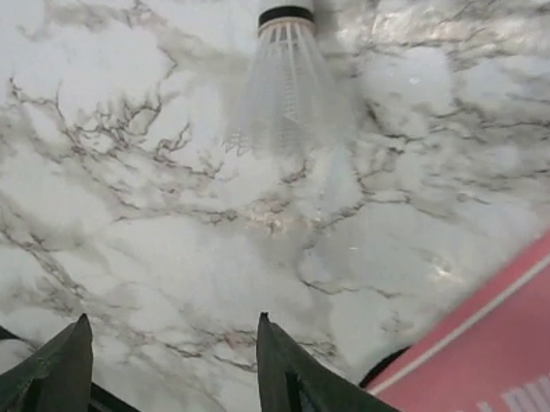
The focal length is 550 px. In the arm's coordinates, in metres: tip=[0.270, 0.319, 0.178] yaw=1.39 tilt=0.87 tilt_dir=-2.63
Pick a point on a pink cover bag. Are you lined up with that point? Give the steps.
Pink cover bag: at (540, 348)
Going straight down, the gripper lands at: (379, 239)
Error right in the picture ~ 0.076 m
Error up in the picture ~ -0.032 m
Picture right, in the arm's axes = (cos(yaw), sin(yaw)) = (cos(1.39), sin(1.39)) = (0.180, 0.984)
Picture up, in the arm's axes = (-sin(yaw), cos(yaw)) = (-0.984, 0.180)
Move = error right * picture right + error up * picture up = 0.076 * (0.180, 0.984) + (-0.032) * (-0.984, 0.180) = (0.045, 0.069) m
Target = tip + move = (0.270, 0.319) + (0.045, 0.069) = (0.315, 0.388) m
Length of the move = sqrt(0.045**2 + 0.069**2) = 0.082 m
Lined up (within 0.02 m)? 0.082 >= 0.02, so no
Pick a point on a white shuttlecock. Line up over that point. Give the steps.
White shuttlecock: at (286, 114)
Going straight down, the gripper lands at: (379, 239)
Error right in the picture ~ -0.053 m
Error up in the picture ~ 0.061 m
Picture right, in the arm's axes = (cos(yaw), sin(yaw)) = (cos(1.39), sin(1.39)) = (0.180, 0.984)
Picture up, in the arm's axes = (-sin(yaw), cos(yaw)) = (-0.984, 0.180)
Move = error right * picture right + error up * picture up = -0.053 * (0.180, 0.984) + 0.061 * (-0.984, 0.180) = (-0.070, -0.041) m
Target = tip + move = (0.270, 0.319) + (-0.070, -0.041) = (0.200, 0.278) m
Length of the move = sqrt((-0.070)**2 + (-0.041)**2) = 0.081 m
Lined up already (within 0.02 m)? 0.081 >= 0.02, so no
